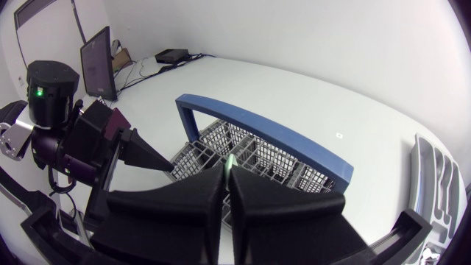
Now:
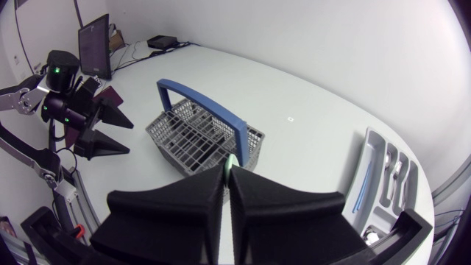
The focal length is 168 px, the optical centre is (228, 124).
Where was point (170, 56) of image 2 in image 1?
[182, 70]
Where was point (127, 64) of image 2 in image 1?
[135, 82]
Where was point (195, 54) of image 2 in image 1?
[211, 67]
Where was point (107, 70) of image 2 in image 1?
[112, 89]
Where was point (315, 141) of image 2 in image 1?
[369, 158]
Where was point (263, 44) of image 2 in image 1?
[289, 48]
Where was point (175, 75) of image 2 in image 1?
[191, 91]
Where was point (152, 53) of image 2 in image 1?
[162, 68]
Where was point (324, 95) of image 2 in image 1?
[363, 101]
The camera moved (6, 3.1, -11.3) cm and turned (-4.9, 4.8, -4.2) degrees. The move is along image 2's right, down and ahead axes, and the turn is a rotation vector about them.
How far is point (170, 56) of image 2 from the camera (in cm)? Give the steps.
Match in image 1: (182, 70)
Lens distortion: too large to triangulate
Depth by eye ≈ 88.1 cm
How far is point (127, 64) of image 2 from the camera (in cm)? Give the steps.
Match in image 1: (135, 82)
Lens distortion: too large to triangulate
Depth by eye ≈ 88.3 cm
